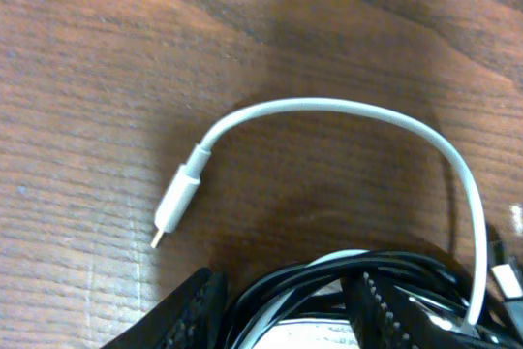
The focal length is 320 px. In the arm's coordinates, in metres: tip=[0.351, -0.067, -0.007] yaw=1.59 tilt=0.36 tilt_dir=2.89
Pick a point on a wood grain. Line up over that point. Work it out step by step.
Wood grain: at (108, 77)
Spot straight below the gripper: (284, 285)
Offset right in the image: about -0.050 m
Offset up in the image: about 0.062 m
Image right, in the arm's axes = (cos(yaw), sin(yaw)) = (cos(1.59), sin(1.59)) = (-0.019, 1.000)
Image up, in the arm's axes = (-sin(yaw), cos(yaw)) = (-1.000, -0.019)
Move = offset right * image right + offset up * image up = -0.050 * (-0.019, 1.000) + 0.062 * (-1.000, -0.019) = (-0.061, -0.051) m
Goal = tip + move = (0.351, -0.067) + (-0.061, -0.051) = (0.290, -0.118) m
Length of the move = sqrt((-0.061)^2 + (-0.051)^2) = 0.080 m
Already lined up (within 0.02 m)? 0.080 >= 0.02, so no
